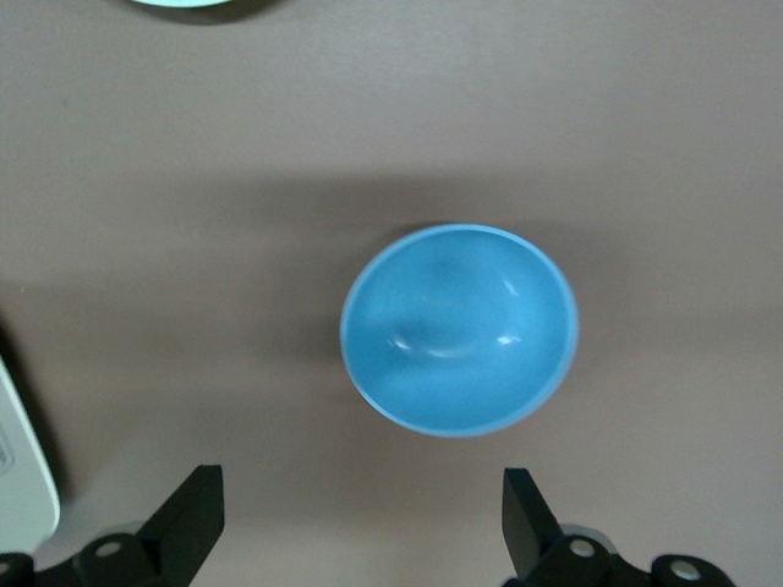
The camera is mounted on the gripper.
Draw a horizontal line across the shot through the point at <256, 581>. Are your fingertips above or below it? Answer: In the shot, the fingertips are above the point at <256, 581>.
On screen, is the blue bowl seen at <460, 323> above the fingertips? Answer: Yes.
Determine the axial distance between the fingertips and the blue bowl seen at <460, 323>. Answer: 15.5 cm.
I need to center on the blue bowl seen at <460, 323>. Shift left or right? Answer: Pretty sure it's right.
